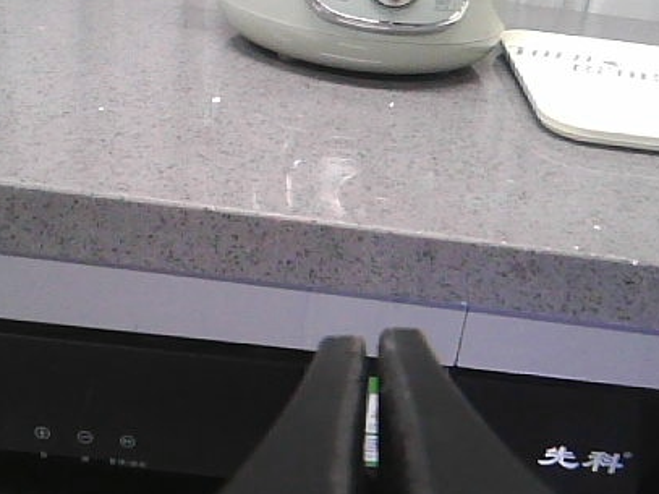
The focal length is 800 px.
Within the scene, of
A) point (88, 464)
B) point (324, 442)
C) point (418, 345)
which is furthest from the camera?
point (88, 464)

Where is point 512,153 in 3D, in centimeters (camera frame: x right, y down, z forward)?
(11.8, -6.1, 51.2)

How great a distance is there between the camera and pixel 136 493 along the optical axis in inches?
19.94

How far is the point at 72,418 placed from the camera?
47.8cm

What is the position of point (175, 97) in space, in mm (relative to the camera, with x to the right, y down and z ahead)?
(-102, -98, 529)

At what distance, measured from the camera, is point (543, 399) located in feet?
1.523

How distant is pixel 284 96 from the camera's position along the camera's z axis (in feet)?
1.822

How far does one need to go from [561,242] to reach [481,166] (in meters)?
0.092

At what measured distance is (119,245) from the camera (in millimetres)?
415

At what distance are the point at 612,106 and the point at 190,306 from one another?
0.370 metres

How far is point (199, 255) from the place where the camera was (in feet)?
1.362

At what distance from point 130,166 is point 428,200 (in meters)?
0.162

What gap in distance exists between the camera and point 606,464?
48.6cm

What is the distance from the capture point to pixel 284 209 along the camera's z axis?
0.408 metres

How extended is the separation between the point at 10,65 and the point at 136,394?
0.244 m

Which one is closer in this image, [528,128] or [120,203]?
[120,203]

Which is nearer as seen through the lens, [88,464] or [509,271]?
[509,271]

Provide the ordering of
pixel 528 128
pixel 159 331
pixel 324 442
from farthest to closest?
pixel 528 128, pixel 159 331, pixel 324 442

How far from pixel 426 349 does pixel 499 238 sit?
0.307m

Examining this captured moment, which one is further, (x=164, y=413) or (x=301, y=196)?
(x=164, y=413)

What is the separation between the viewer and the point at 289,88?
0.571m

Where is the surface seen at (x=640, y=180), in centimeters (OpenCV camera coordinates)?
(19.5, -4.2, 49.6)

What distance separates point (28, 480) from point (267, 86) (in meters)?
0.294
